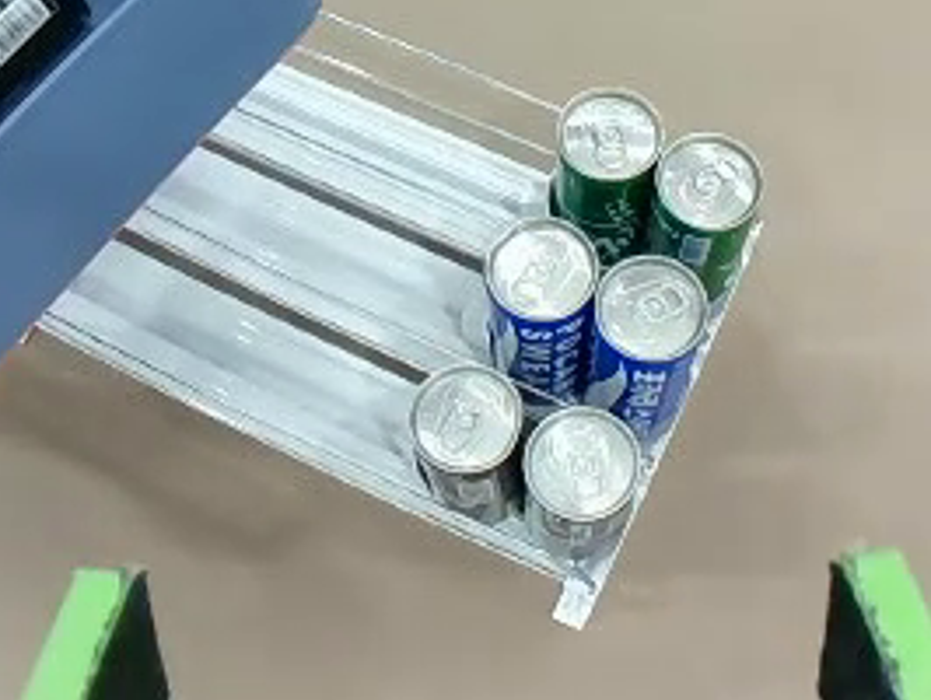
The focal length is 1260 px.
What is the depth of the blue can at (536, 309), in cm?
56.6
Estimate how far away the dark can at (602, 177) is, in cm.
60.3
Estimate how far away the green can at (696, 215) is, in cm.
59.9
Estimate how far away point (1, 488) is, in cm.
67.1
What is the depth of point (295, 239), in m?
0.731
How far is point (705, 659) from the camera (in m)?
0.622
